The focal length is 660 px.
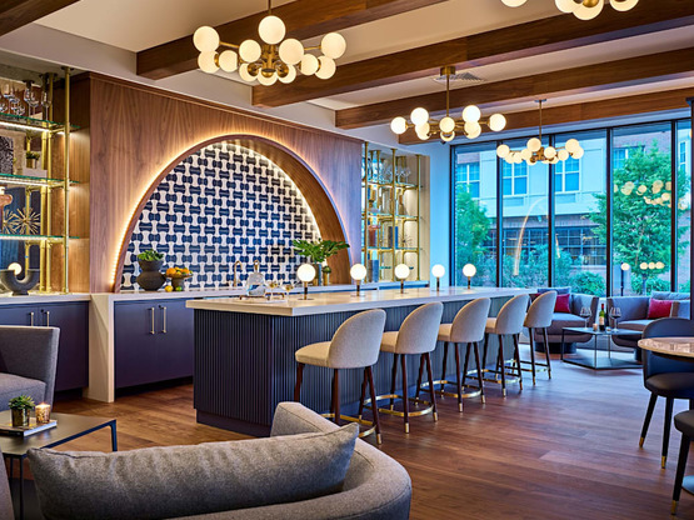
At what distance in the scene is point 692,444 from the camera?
4.34 m

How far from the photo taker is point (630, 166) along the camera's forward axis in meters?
8.96

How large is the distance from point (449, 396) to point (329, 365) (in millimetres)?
2203

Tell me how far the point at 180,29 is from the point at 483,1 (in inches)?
96.7

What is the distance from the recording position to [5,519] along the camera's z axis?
4.29ft

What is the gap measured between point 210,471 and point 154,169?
5.43m

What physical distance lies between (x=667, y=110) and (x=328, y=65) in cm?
501

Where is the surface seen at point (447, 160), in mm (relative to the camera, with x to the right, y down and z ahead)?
(1606, -1595, 10517)

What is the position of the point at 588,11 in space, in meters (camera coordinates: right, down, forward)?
(1.25, -1.29, 3.38)

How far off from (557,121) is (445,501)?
6.31 m

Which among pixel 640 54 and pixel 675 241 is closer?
pixel 640 54

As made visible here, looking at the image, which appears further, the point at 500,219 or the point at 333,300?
the point at 500,219

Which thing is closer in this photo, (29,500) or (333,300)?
(29,500)

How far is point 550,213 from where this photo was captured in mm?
9591

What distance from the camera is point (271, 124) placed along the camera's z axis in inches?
297

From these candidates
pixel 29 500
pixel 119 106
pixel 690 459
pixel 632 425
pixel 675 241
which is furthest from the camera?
pixel 675 241

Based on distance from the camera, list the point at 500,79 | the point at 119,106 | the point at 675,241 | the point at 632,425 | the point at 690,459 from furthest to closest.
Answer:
the point at 675,241 > the point at 500,79 > the point at 119,106 > the point at 632,425 > the point at 690,459

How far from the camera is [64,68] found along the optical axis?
18.5 ft

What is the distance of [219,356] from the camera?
15.3ft

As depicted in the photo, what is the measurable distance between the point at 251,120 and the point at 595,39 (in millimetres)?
3752

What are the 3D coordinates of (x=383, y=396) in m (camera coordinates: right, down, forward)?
(0.28, 1.06, 5.06)

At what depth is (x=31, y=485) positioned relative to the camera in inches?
119

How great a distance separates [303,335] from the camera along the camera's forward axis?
15.2 feet
